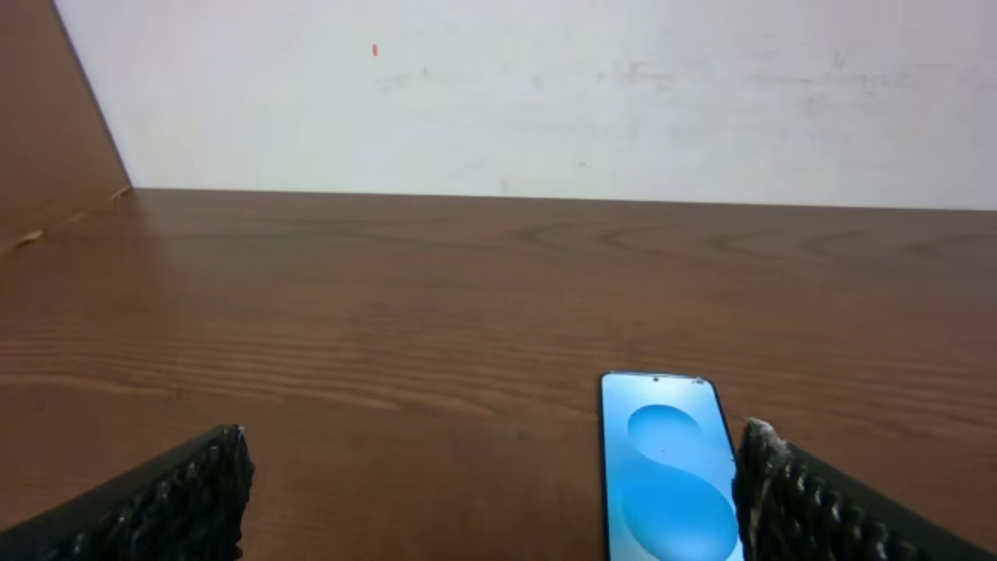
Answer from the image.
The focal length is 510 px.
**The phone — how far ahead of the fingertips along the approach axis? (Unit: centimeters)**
15.3 centimeters

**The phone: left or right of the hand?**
right

